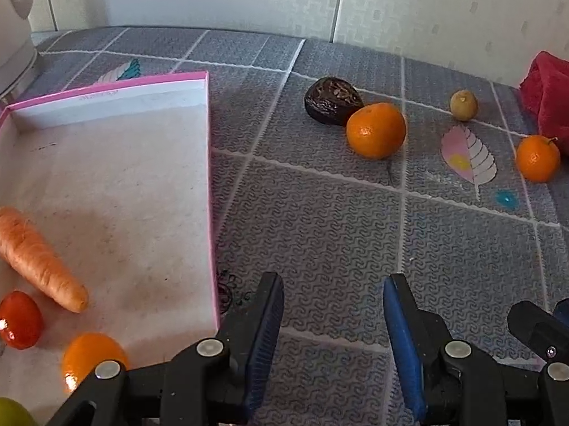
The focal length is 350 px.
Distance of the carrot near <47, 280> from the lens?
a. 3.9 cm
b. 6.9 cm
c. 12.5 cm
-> c.
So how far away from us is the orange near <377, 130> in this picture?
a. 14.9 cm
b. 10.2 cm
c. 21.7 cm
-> c.
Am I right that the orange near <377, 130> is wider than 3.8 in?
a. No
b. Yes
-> a.
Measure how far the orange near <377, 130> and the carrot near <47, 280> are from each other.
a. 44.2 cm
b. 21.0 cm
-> b.
